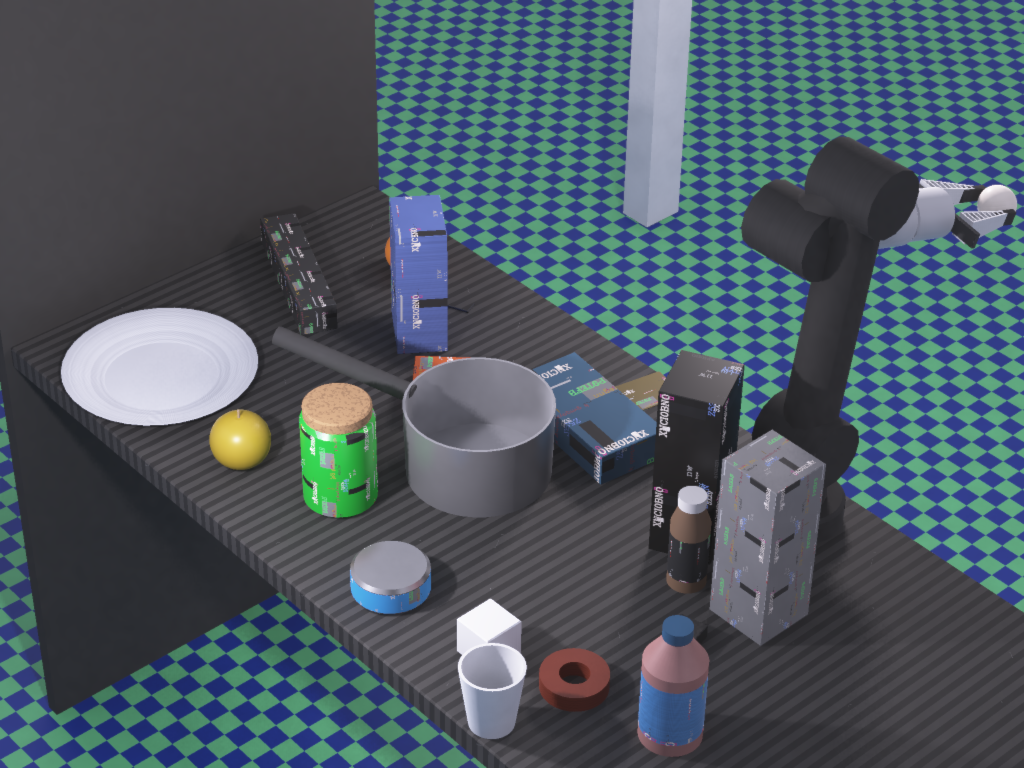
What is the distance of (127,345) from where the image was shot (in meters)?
2.833

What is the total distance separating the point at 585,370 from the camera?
2.749 meters

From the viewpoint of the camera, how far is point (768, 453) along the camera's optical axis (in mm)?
2369

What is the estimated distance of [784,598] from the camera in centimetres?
243.1

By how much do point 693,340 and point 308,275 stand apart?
3.778 feet

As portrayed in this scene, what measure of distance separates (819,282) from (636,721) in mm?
485

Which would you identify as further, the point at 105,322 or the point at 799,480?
the point at 105,322

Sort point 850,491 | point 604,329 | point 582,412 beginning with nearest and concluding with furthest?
point 582,412, point 850,491, point 604,329

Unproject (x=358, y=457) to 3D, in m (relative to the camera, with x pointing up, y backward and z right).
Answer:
(-0.079, -2.546, -0.166)

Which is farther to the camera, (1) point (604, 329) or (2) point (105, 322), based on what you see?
(1) point (604, 329)

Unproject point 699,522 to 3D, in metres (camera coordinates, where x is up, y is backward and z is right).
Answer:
(-0.144, -2.454, 0.195)

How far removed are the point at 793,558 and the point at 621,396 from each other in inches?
15.08

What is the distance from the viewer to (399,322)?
2808 millimetres

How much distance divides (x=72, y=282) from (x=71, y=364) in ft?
0.407

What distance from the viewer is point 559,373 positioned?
274.4 centimetres

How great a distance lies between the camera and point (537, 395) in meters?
2.662

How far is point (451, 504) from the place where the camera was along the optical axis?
2.596 metres
